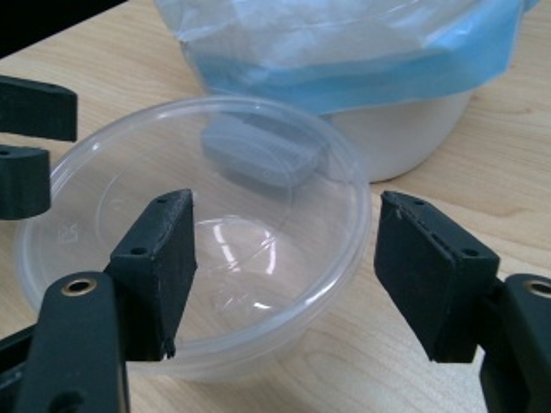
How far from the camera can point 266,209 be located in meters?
0.198

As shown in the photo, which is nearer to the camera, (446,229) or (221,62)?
(446,229)

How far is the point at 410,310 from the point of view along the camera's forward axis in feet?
0.293

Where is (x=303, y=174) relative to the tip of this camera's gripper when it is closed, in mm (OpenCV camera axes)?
(11, -22, 69)

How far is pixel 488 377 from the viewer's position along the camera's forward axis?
72 mm

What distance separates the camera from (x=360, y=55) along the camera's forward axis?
136mm

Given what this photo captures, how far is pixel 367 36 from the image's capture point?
5.08 inches

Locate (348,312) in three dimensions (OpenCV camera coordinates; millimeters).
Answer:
(32, 47, 166)

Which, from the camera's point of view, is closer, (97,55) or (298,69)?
(298,69)

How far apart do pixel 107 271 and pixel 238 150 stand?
0.409ft

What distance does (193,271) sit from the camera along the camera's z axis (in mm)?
107

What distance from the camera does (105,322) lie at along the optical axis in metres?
0.058

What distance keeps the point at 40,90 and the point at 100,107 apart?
0.150m

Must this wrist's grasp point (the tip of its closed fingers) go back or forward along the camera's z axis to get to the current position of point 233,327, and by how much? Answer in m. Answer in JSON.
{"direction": "forward", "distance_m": 0.051}

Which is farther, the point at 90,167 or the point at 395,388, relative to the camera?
the point at 90,167

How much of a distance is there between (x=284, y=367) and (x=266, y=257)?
54mm

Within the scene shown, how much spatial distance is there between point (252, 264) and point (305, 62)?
96mm

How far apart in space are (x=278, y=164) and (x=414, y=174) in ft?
0.288

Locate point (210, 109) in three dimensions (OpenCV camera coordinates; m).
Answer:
(-0.032, -0.047, 0.181)

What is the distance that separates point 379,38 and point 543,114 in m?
0.190

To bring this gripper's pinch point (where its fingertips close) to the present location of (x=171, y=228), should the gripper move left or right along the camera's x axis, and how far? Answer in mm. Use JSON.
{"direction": "left", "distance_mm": 27}

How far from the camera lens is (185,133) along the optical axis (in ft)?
0.618

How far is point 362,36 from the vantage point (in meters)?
0.130

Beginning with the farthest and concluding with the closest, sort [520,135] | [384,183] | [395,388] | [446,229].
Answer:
[520,135], [384,183], [395,388], [446,229]

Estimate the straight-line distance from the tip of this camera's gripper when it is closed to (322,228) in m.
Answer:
0.068

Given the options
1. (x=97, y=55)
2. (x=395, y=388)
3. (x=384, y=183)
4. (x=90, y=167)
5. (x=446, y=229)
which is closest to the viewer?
(x=446, y=229)

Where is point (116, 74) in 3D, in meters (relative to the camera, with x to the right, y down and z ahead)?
(-0.145, -0.120, 0.331)
